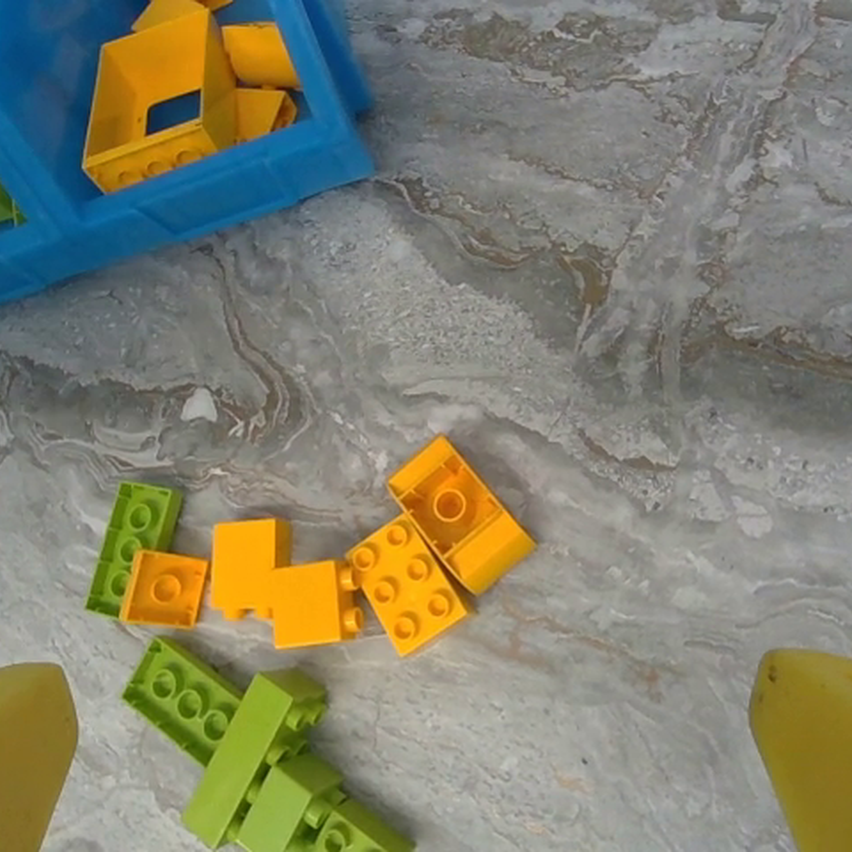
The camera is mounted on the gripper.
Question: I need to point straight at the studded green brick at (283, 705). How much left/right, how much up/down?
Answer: Left: 1.9 inches and down: 5.4 inches.

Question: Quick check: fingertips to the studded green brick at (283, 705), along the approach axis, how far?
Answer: 4.9 inches.

